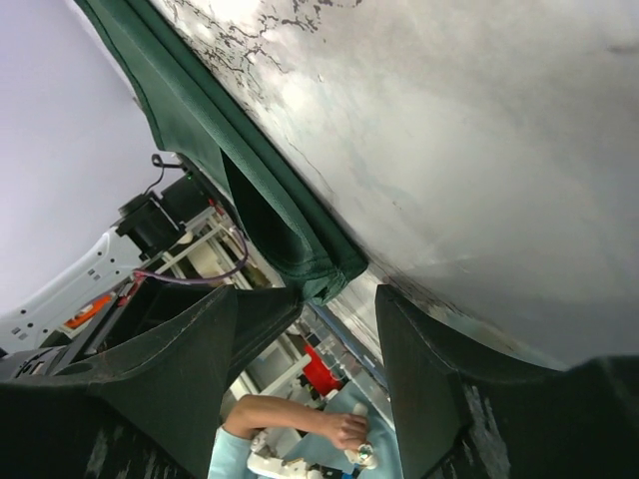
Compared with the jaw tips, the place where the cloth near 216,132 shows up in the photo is higher.
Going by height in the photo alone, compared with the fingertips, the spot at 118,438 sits lower.
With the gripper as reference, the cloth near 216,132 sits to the left.
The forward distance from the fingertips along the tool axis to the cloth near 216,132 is 0.046 m.
